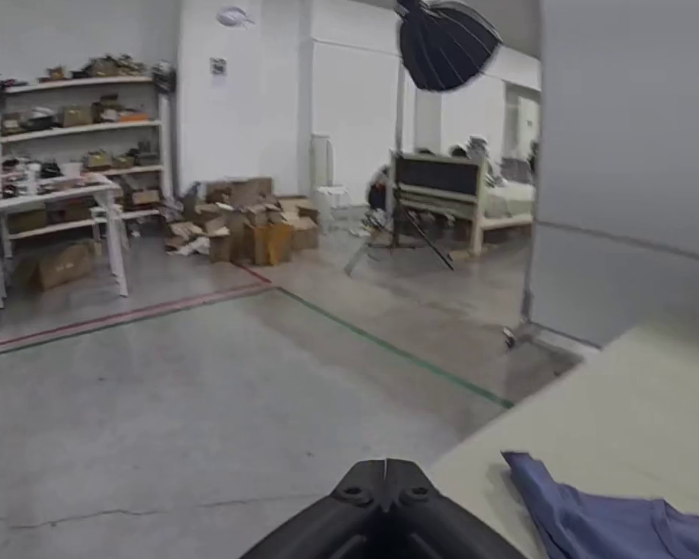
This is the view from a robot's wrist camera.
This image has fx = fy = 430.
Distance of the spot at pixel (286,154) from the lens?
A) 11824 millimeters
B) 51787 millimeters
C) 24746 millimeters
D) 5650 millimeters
D
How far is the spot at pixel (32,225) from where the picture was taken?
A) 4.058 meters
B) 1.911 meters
A
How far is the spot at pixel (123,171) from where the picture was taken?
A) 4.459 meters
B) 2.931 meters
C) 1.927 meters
A
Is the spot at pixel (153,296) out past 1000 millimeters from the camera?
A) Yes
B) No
A
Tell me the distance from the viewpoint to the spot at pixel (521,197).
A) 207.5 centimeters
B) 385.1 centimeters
B
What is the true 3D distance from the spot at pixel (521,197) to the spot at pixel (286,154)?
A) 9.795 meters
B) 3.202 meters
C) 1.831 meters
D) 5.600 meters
B
